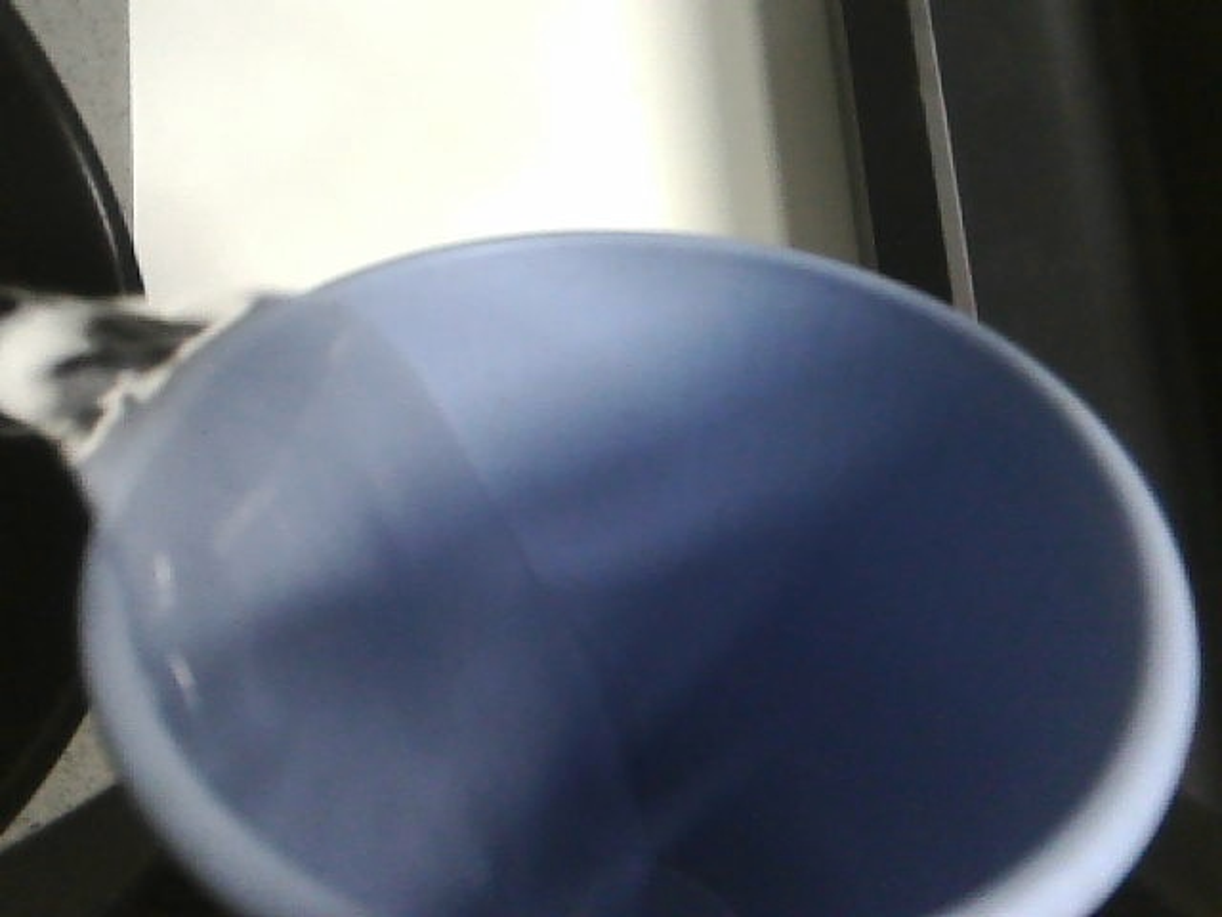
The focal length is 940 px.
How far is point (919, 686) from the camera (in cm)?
10.1
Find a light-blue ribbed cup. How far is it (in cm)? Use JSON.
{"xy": [596, 574], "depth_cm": 13.3}
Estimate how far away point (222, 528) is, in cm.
8.9
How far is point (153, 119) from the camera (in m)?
0.408
